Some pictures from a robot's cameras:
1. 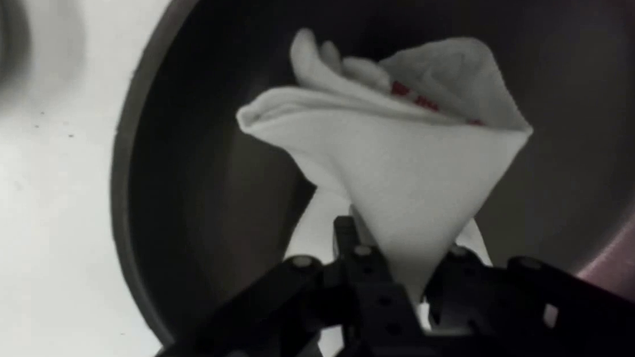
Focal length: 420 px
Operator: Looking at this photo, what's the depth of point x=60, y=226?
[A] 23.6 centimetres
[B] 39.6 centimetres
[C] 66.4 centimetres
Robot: A
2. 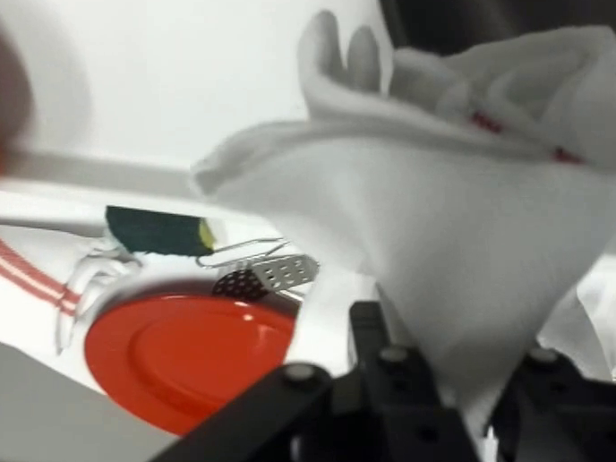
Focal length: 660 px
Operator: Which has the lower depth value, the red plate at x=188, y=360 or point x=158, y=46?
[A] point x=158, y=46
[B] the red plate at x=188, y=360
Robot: A
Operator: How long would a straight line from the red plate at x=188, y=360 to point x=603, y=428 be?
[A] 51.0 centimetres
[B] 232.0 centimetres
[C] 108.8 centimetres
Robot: A
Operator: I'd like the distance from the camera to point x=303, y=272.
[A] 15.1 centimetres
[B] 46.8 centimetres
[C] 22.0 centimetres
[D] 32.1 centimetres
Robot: B
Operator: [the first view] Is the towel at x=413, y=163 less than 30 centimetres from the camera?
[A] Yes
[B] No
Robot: A
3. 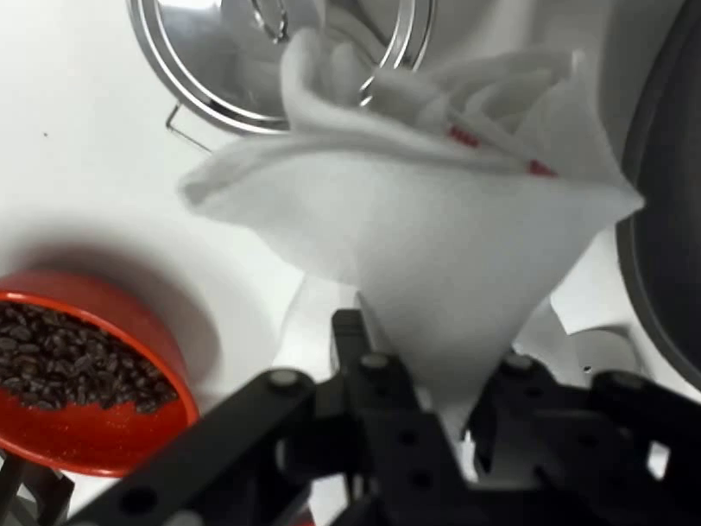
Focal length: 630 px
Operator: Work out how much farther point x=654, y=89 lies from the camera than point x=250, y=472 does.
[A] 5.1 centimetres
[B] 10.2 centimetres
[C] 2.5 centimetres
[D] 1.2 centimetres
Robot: B
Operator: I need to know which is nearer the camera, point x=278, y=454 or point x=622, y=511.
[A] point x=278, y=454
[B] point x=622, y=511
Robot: B
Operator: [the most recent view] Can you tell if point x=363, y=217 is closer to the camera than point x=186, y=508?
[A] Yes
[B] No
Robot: B
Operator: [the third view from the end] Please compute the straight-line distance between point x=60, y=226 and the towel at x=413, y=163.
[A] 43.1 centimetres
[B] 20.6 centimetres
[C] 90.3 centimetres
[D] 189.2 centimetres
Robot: B
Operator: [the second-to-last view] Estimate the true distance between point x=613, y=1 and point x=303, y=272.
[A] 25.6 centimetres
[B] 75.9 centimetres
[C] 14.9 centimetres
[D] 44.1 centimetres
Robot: A
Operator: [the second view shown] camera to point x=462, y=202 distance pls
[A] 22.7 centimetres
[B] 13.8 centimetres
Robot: B
